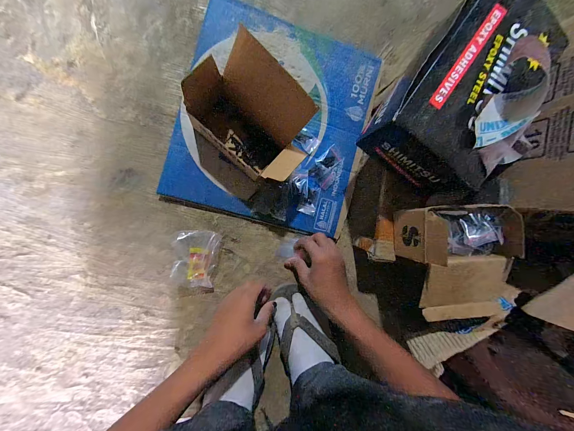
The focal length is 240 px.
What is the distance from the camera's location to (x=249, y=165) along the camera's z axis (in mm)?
412

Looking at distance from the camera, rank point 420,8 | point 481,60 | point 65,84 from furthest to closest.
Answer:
point 420,8 > point 65,84 > point 481,60

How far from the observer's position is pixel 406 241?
0.349 metres

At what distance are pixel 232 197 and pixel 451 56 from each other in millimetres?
349

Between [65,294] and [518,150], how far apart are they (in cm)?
71.2

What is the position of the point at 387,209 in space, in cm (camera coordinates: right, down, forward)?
(15.7, -0.9, 37.8)

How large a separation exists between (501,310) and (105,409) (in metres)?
0.641

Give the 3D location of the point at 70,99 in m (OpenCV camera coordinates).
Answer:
(-0.334, -0.179, 0.375)

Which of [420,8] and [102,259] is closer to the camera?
[102,259]

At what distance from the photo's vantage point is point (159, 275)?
0.407 metres

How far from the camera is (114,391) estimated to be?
39.8 centimetres

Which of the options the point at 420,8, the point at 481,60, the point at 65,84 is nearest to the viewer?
the point at 481,60

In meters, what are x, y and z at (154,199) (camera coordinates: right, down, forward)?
(-0.220, -0.026, 0.405)

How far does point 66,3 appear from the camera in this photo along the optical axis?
374 mm

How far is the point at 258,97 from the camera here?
33.9 cm

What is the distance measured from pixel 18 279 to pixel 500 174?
747 millimetres

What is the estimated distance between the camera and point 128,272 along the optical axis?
1.311ft

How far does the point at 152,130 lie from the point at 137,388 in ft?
1.393

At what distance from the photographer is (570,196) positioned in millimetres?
289

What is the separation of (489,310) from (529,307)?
11.23 inches

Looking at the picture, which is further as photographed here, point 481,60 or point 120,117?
point 120,117

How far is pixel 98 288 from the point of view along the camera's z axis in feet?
1.278
